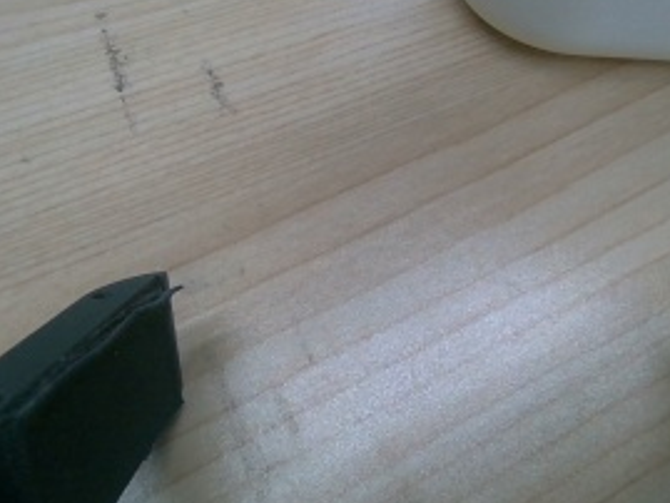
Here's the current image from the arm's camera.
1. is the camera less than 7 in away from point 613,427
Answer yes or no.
Yes
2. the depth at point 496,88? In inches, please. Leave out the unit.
4.9
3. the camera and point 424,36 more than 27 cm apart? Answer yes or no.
No
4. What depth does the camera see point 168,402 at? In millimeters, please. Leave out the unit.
87
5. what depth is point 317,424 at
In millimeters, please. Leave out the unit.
94
